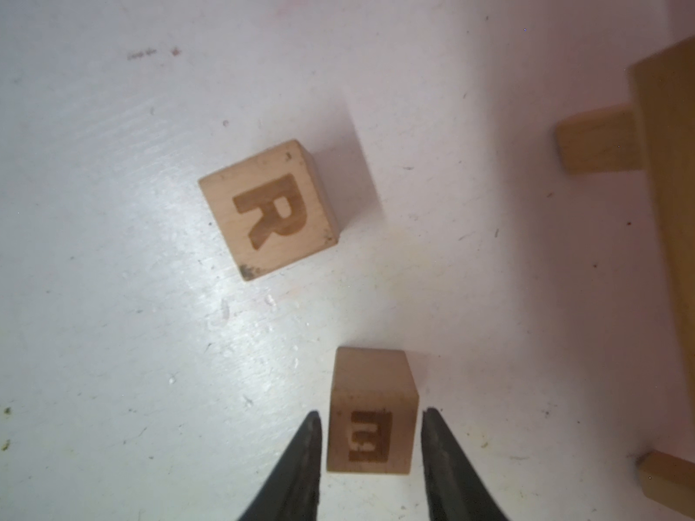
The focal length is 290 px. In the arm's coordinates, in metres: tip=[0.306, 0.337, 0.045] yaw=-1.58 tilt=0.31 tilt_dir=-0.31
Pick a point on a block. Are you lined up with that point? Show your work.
Block: pixel (266, 198)
Spot straight below the gripper: (379, 426)
Offset right in the picture ≈ -0.033 m
Offset up in the picture ≈ 0.068 m
Picture right, in the arm's axes = (cos(yaw), sin(yaw)) = (cos(-1.58), sin(-1.58)) = (-0.009, -1.000)
Picture up, in the arm's axes = (-sin(yaw), cos(yaw)) = (1.000, -0.009)
Move = offset right × picture right + offset up × picture up = -0.033 × (-0.009, -1.000) + 0.068 × (1.000, -0.009) = (0.068, 0.032) m
Target = tip + move = (0.306, 0.337) + (0.068, 0.032) = (0.374, 0.369) m
Length of the move = √(0.068² + 0.032²) = 0.075 m
Lined up (within 0.02 m)? 0.075 ≥ 0.02, so no
